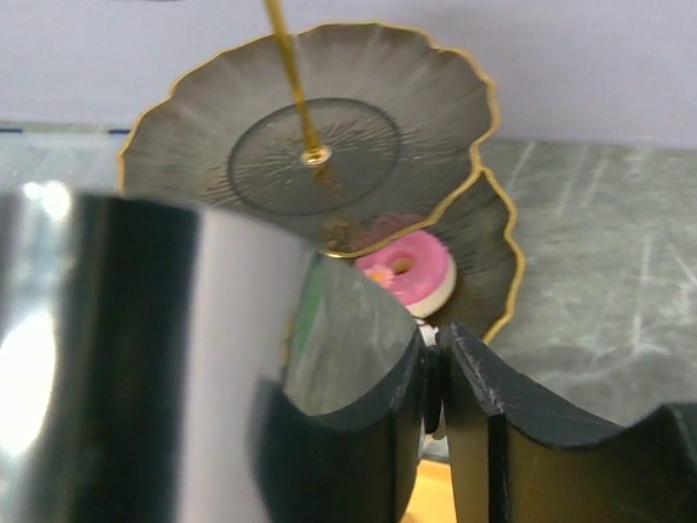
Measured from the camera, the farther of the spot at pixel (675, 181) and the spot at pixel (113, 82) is the spot at pixel (113, 82).
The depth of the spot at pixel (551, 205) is 410 mm.
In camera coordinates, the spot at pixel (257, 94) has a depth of 343 mm.
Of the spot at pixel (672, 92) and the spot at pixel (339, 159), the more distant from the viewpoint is the spot at pixel (672, 92).
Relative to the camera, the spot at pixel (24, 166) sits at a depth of 476 mm.
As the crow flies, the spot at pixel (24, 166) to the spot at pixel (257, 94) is 260 mm.
